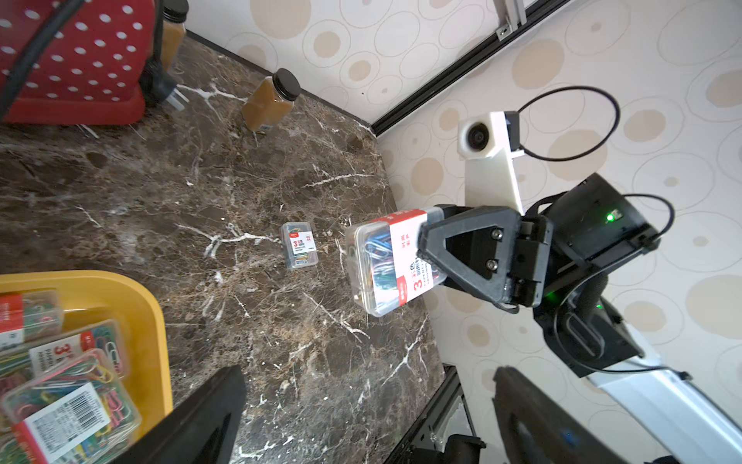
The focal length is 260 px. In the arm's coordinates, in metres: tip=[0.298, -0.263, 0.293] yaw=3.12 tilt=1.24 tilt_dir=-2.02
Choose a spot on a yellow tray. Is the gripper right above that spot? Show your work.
Yellow tray: pixel (99, 295)
Spot straight below the gripper: (162, 395)
Offset right in the picture ~ -0.064 m
Offset up in the picture ~ 0.069 m
Picture right, in the arm's axes = (cos(yaw), sin(yaw)) = (cos(3.12), sin(3.12)) = (-1.000, 0.022)
Picture up, in the arm's axes = (-sin(yaw), cos(yaw)) = (-0.022, -1.000)
Move = offset right * picture right + offset up * picture up = -0.064 * (-1.000, 0.022) + 0.069 * (-0.022, -1.000) = (0.062, -0.070) m
Goal = tip + move = (0.298, -0.263) + (0.062, -0.070) = (0.360, -0.333) m
Length of the move = sqrt(0.062**2 + (-0.070)**2) = 0.094 m
Lined up (within 0.02 m)? 0.094 >= 0.02, so no
